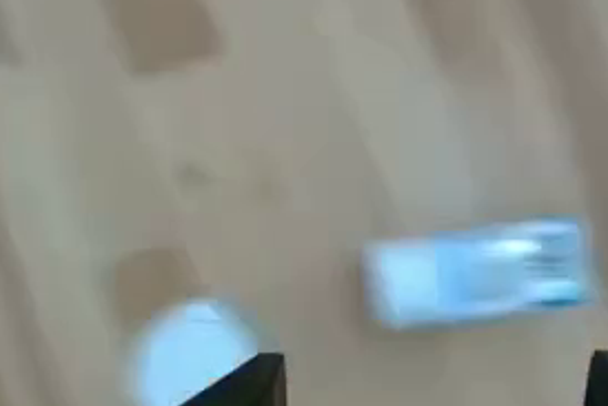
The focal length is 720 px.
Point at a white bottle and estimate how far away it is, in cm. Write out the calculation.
Pixel: (480, 273)
Endpoints: (472, 227), (485, 317)
Size in pixels = √((485 − 472)² + (317 − 227)²) = 91 px
Actual size ≈ 3.6 cm
Distance from the camera = focal length × actual size ÷ size in pixels = 720 × 3.6 ÷ 91 = 28.5 cm
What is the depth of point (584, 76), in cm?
34.0
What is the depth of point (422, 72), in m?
0.34
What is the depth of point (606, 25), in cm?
34.2
